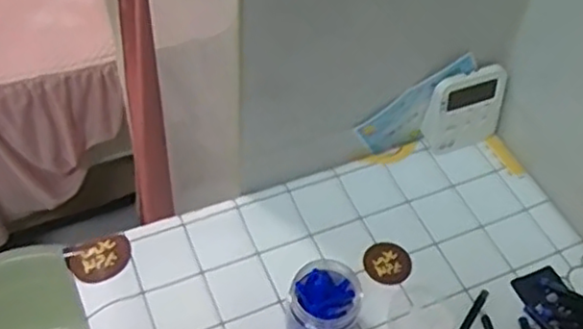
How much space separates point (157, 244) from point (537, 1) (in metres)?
0.383

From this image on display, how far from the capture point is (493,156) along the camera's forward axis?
649mm

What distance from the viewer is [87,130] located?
42.42 inches

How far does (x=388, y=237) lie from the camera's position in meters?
0.578

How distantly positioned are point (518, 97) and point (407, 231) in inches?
6.87

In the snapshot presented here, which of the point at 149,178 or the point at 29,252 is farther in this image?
the point at 29,252

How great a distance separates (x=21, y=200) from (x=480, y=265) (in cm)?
84.8

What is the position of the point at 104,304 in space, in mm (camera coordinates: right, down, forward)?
(-145, 108, 522)

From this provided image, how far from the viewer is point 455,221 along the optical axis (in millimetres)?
594

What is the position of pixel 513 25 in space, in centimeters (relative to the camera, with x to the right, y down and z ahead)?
(19.9, -12.5, 59.8)

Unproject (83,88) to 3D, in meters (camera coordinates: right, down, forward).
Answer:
(-0.317, -0.116, 1.028)

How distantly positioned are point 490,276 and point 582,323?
0.080 metres

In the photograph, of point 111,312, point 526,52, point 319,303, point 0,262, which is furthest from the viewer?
point 0,262

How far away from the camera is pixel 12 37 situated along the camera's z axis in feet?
3.503

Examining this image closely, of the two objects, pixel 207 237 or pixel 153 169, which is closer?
pixel 207 237

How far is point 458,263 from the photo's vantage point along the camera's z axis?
56.5 centimetres

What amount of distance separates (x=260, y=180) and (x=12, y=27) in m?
0.671

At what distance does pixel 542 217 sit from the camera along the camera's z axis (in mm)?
607

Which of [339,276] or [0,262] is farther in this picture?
[0,262]

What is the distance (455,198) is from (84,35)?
2.446ft

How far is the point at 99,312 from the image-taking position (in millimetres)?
518

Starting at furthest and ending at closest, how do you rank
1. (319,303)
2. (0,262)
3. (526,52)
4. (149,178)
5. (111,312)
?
(0,262) > (149,178) > (526,52) > (111,312) > (319,303)

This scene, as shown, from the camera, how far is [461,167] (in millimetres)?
637
